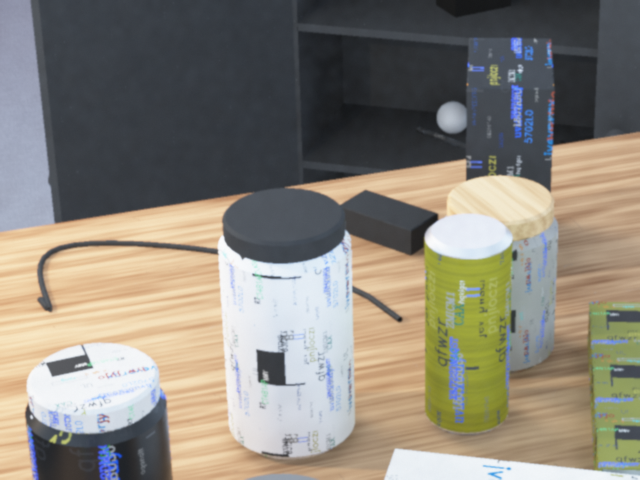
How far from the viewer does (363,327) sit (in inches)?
50.55

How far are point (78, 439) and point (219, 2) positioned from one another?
1.162 meters

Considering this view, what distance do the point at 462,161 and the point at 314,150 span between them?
765 mm

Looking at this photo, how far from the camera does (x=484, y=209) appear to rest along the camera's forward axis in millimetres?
1185

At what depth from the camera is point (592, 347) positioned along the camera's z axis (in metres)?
1.193

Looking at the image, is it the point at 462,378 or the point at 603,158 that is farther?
the point at 603,158

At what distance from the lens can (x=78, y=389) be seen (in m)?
0.970

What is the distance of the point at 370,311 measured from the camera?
1.303 meters

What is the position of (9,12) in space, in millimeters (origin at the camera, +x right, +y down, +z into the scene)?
(-628, -460, 3737)

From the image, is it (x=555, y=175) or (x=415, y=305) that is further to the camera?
(x=555, y=175)

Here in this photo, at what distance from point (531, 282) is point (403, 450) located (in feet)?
0.525

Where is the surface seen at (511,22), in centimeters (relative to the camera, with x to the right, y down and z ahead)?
(22.2, -25.2, 214.1)

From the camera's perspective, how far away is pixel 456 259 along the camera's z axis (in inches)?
43.34

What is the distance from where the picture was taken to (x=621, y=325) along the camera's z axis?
121.5 cm

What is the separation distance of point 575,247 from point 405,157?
34.45 inches

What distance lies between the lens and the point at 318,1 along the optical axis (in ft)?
7.280

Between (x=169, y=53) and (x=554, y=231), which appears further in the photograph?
(x=169, y=53)

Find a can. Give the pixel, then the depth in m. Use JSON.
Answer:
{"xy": [467, 323], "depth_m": 1.120}
